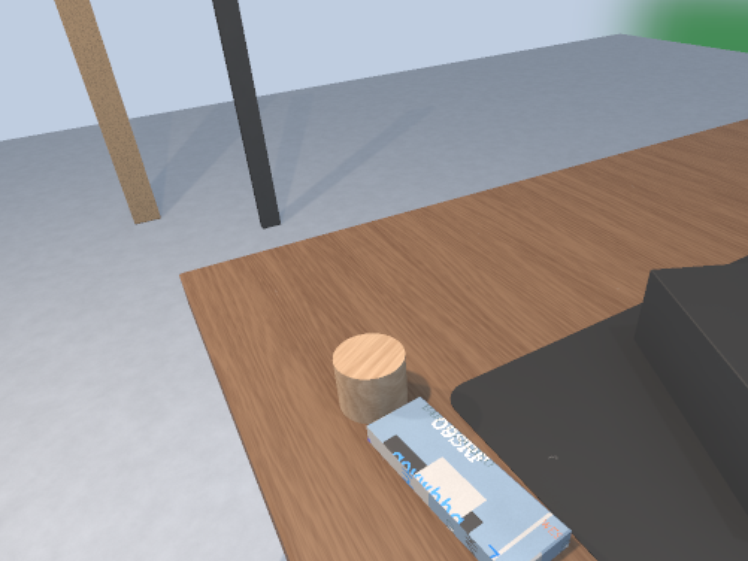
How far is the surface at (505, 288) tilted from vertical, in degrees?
90
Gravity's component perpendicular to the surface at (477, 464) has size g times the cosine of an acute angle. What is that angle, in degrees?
0
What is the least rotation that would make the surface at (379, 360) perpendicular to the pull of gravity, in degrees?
0
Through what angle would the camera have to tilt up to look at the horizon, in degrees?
31
